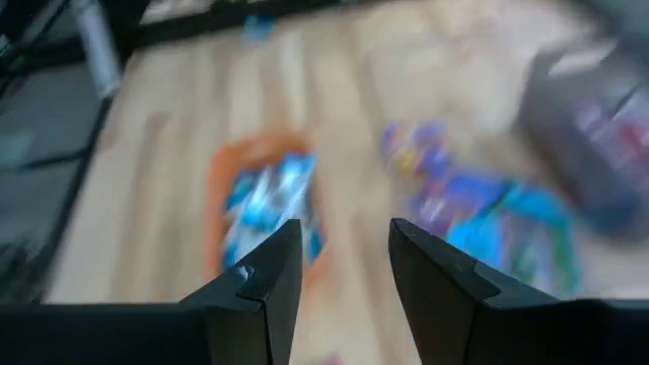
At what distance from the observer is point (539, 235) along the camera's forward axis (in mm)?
265

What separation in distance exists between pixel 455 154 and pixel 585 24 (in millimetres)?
322

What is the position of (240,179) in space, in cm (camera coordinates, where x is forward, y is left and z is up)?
(34.5, 8.6, 0.1)

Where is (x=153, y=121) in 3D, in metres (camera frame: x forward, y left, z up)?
(0.467, 0.241, 0.085)

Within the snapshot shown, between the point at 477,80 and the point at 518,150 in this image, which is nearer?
the point at 518,150

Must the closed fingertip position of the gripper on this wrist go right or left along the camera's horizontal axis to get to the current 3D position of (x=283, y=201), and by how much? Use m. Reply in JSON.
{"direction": "left", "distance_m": 0.047}

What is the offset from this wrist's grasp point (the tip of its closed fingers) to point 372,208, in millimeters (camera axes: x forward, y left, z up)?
(232, -40, -10)

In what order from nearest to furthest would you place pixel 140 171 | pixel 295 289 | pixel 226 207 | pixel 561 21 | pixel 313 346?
pixel 295 289, pixel 313 346, pixel 226 207, pixel 140 171, pixel 561 21

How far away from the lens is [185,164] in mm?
410

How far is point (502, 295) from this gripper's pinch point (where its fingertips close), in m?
0.054

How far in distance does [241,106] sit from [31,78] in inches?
17.02

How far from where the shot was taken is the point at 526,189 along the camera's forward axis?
28.2 centimetres

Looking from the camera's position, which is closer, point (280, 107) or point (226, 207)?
point (226, 207)

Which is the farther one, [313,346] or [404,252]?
[313,346]

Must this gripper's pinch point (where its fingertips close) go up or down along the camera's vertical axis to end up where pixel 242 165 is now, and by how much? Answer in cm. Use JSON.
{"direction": "up", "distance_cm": 3.5}

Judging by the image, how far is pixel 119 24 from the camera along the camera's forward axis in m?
0.556

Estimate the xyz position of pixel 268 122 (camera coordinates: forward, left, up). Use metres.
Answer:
(0.436, 0.072, 0.077)

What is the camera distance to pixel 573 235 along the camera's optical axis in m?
0.297

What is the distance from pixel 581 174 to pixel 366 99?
0.818ft

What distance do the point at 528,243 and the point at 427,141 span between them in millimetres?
154

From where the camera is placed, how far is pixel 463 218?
28.0 centimetres

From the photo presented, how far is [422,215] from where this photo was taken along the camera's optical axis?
0.297 metres

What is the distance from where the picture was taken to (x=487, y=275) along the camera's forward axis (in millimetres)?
68

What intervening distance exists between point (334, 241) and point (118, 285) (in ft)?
0.718

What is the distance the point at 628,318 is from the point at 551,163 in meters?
0.344

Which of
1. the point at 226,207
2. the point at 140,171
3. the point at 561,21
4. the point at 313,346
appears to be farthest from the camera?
the point at 561,21

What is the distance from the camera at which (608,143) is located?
318 mm
